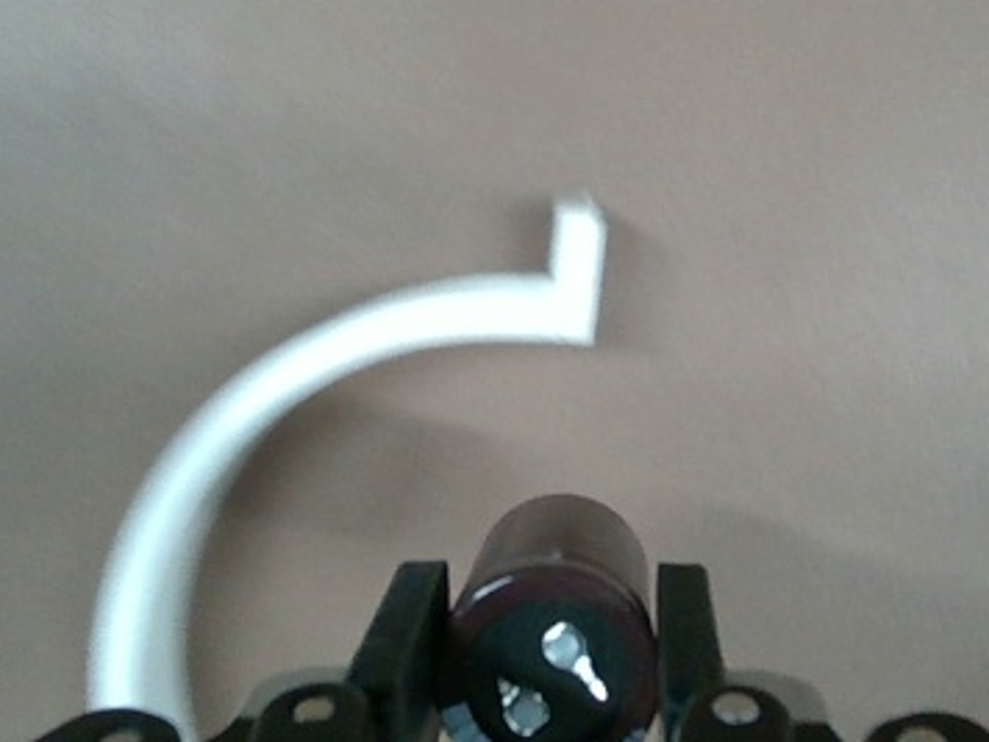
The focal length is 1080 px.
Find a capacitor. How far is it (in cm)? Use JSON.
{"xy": [548, 651], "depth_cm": 14.2}
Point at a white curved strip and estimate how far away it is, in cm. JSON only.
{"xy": [481, 309], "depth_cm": 21.5}
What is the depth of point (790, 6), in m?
0.240
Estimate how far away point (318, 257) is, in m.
0.236
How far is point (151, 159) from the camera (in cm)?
23.4
